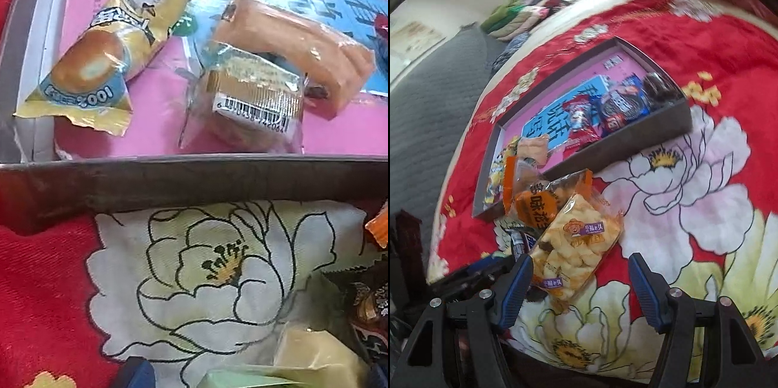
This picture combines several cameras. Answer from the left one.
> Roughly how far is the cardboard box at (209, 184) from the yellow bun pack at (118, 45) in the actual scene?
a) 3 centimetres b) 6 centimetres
b
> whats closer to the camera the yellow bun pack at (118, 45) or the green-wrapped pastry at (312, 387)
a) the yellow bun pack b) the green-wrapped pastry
b
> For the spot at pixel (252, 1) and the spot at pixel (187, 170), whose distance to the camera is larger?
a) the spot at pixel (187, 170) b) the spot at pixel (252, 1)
b
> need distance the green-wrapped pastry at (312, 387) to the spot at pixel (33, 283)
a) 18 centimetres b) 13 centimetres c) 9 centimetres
c
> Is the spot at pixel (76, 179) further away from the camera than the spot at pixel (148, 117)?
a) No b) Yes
a
